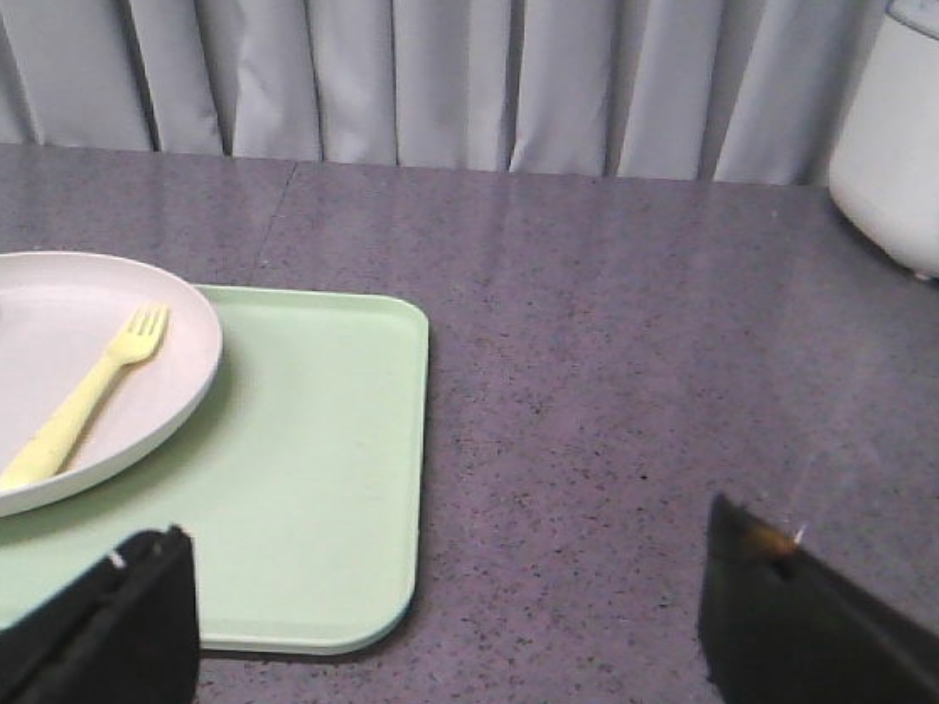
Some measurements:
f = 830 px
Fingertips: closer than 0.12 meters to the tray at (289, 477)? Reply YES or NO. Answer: NO
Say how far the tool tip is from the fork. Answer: 0.409 meters
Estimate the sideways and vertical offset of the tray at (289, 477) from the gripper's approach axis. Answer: left 0.073 meters and down 0.126 meters
